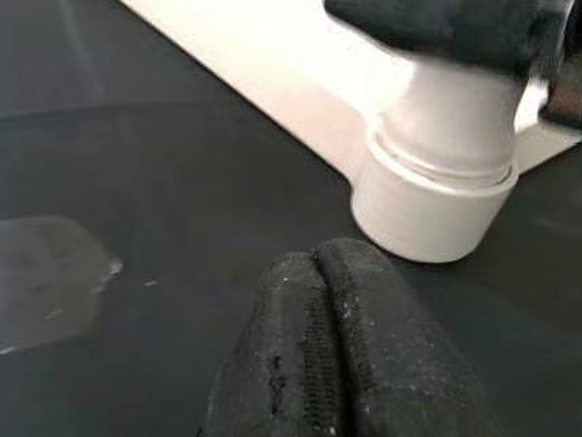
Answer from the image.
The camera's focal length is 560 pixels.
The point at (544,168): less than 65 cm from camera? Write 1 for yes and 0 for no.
1
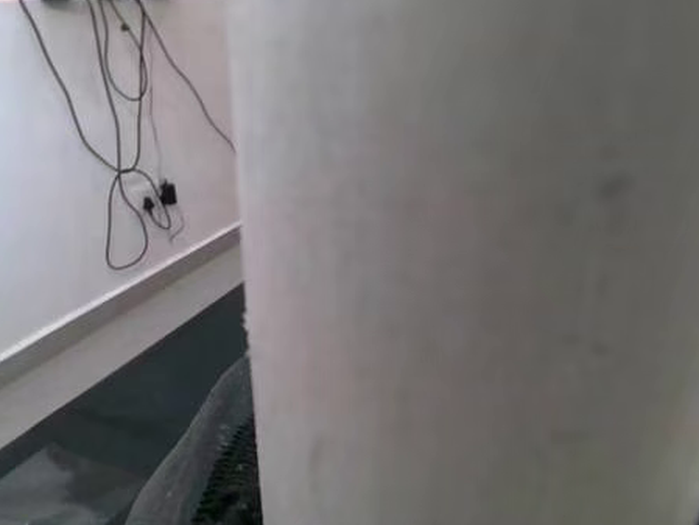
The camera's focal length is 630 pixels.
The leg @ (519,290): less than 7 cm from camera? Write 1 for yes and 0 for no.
1
